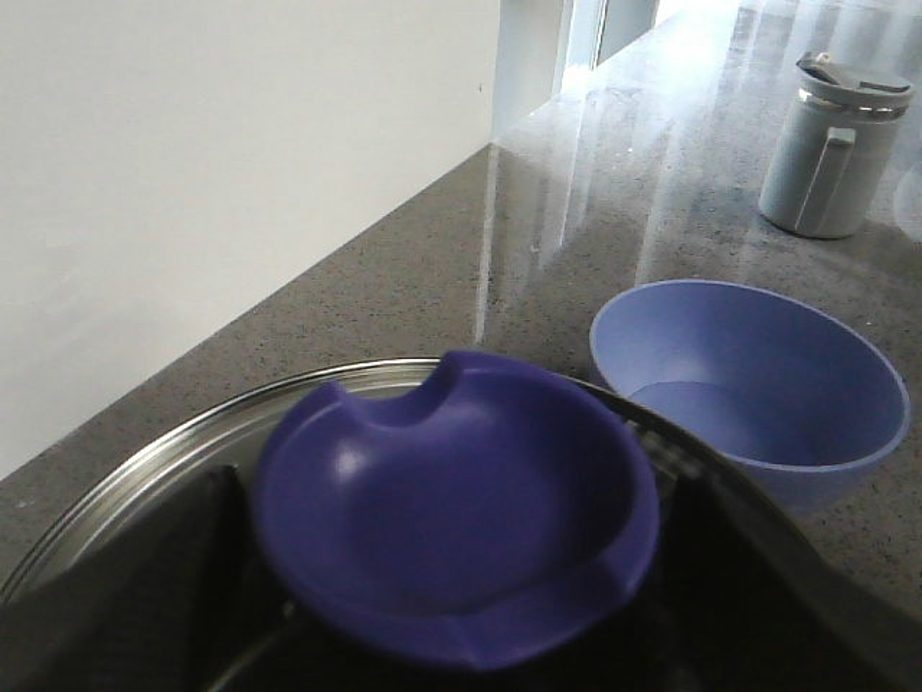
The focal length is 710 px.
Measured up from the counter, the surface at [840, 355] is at 5.4 cm.
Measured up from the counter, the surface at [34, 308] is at 7.5 cm.
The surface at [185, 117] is 13.6 cm above the counter.
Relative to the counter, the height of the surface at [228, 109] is 13.1 cm.
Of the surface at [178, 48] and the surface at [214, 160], the surface at [178, 48] is higher.
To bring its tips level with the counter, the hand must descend 18.1 cm.
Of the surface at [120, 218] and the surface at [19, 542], the surface at [120, 218] is higher.
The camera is 27.5 cm above the counter.
